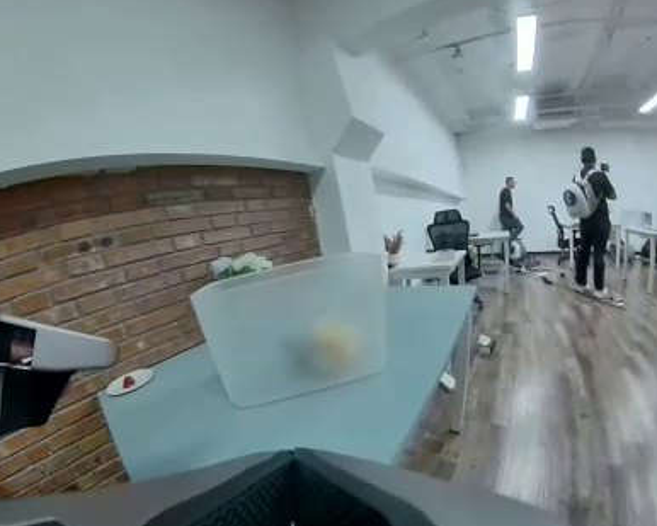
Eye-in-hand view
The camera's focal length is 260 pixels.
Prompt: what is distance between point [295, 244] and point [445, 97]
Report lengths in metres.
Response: 4.048 metres

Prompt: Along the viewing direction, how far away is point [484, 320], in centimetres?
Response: 234.9 centimetres

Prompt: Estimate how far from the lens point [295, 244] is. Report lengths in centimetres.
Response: 131.8 centimetres

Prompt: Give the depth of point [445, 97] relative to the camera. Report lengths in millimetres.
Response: 3738 millimetres

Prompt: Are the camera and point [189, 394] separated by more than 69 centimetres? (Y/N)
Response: N

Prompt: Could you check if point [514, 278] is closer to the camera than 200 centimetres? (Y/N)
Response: N

